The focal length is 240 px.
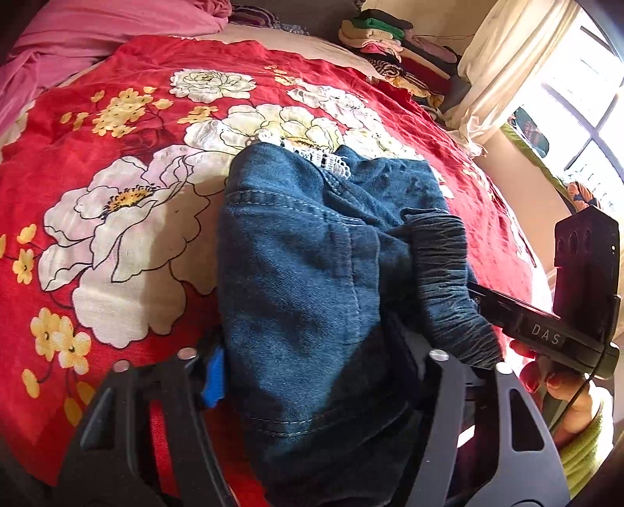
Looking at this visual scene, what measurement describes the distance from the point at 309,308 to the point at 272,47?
2.802 feet

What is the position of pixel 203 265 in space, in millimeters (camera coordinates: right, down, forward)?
(-53, 8, 111)

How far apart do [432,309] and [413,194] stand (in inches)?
4.27

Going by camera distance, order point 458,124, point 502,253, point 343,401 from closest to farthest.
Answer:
point 343,401 < point 502,253 < point 458,124

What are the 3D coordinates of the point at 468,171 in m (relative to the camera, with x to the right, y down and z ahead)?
(0.277, -0.137, 0.343)

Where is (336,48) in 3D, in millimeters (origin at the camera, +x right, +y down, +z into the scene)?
(145, -1159, 1030)

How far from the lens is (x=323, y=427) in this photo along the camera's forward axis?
74 millimetres

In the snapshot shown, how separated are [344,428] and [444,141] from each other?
505 millimetres

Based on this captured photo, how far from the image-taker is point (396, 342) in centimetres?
8.5

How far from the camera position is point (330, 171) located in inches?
5.43

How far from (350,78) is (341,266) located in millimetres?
557

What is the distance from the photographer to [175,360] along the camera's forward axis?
0.222 ft

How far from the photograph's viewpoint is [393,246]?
0.108 m

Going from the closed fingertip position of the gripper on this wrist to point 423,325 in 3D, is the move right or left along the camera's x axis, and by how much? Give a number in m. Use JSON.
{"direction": "right", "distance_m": 0.051}

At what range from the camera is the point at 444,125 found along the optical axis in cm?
135.4

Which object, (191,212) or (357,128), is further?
(357,128)

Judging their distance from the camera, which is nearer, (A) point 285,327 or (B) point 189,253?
(A) point 285,327

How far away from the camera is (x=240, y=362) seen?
0.252 feet

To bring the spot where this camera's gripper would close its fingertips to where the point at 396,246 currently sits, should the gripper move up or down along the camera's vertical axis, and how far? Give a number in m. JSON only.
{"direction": "up", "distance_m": 0.036}

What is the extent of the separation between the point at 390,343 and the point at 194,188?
13.7 cm

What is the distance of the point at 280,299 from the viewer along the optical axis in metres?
0.083

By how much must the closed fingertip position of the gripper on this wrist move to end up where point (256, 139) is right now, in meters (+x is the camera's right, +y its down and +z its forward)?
(-0.047, -0.128, 0.056)

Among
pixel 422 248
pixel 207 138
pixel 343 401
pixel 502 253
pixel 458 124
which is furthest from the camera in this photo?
pixel 458 124

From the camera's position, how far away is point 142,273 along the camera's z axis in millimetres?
97

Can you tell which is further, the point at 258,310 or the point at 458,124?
the point at 458,124

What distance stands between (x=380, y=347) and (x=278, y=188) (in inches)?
3.16

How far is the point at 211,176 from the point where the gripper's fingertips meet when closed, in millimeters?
107
